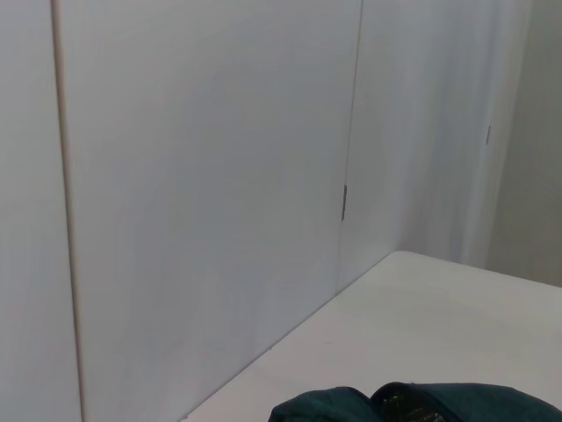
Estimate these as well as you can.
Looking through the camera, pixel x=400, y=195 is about 32.8 inches away.
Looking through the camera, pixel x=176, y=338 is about 16.8 inches away.
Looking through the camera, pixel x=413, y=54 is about 29.1 inches away.
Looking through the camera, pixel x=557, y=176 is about 63.3 inches away.
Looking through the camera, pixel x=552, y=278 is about 66.1 inches away.
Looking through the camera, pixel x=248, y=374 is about 20.8 inches away.
